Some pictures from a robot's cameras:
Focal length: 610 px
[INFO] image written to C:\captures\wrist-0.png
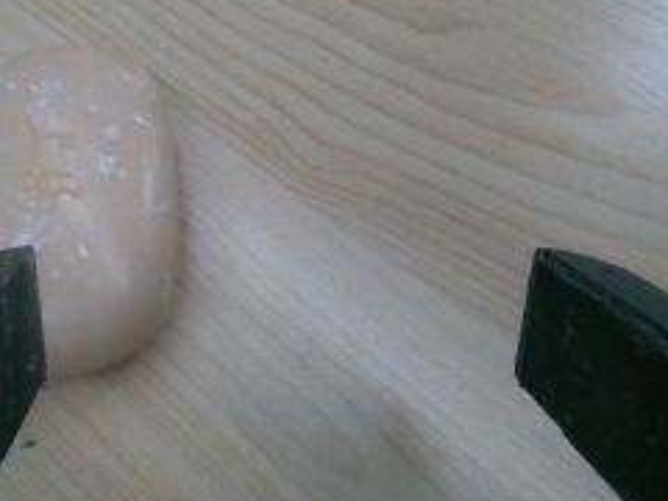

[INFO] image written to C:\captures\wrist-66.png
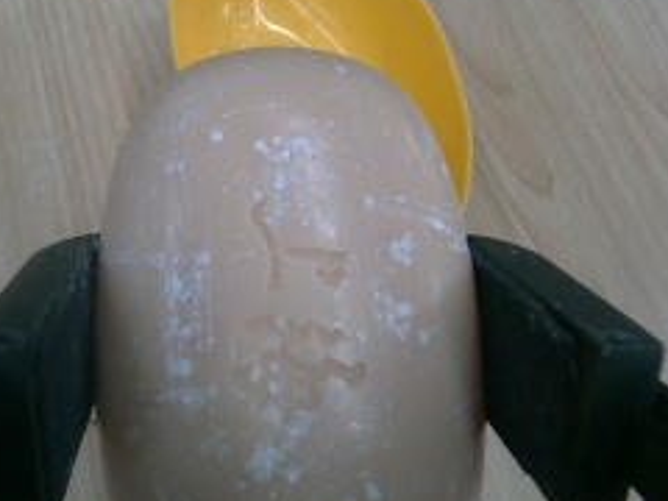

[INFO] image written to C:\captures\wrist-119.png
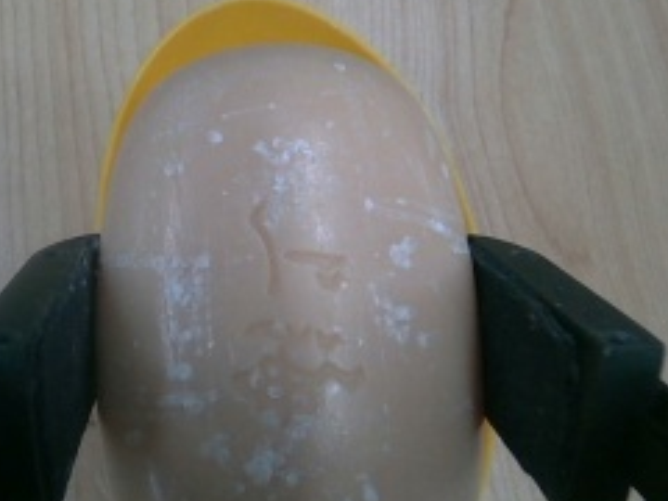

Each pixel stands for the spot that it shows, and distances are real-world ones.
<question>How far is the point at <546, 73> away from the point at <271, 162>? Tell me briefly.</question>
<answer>Looks like 154 mm.</answer>
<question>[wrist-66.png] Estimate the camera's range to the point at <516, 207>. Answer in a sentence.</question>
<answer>It's 231 mm away.</answer>
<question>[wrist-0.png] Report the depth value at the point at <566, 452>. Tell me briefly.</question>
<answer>145 mm or so.</answer>
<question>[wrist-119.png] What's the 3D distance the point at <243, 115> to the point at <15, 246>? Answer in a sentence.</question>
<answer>That's roughly 118 mm.</answer>
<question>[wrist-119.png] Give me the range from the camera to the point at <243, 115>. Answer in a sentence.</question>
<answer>That's 76 mm.</answer>
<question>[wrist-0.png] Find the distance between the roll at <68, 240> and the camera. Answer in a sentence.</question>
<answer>That's 124 mm.</answer>
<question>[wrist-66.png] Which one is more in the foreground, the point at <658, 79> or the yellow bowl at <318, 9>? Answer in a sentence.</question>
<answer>The yellow bowl at <318, 9> is closest.</answer>
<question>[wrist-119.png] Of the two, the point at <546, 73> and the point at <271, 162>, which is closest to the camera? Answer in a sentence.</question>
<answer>It's the point at <271, 162>.</answer>
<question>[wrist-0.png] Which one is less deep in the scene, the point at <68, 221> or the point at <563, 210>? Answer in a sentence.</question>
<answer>Pretty sure it's the point at <68, 221>.</answer>
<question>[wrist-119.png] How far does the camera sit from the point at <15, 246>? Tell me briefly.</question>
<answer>Close to 161 mm.</answer>
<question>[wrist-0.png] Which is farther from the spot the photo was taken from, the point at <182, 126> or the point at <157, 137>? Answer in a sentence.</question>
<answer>The point at <182, 126> lies farther out.</answer>
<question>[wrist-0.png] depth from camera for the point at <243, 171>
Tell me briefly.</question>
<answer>167 mm from the camera.</answer>
